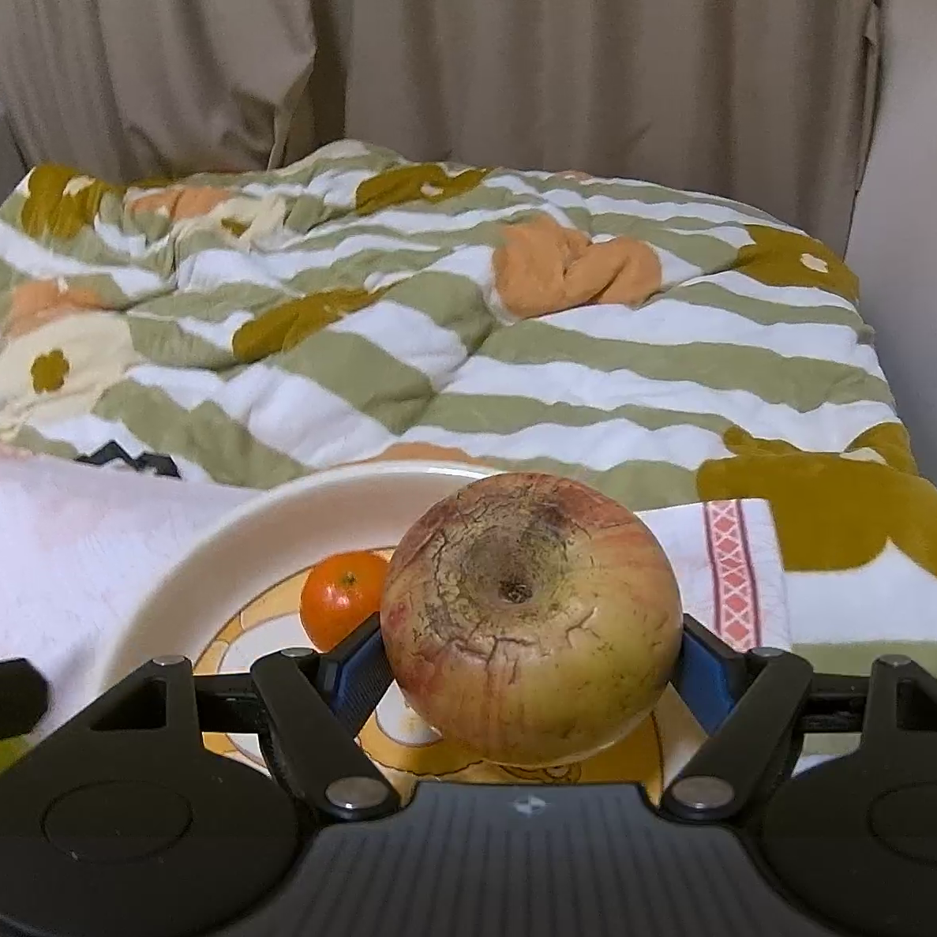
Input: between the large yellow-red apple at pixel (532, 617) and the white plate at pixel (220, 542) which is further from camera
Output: the white plate
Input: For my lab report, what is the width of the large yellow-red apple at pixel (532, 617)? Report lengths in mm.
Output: 60 mm
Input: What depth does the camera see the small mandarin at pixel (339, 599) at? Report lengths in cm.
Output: 17.2 cm
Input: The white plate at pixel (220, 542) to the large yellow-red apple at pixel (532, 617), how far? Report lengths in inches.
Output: 5.3 in
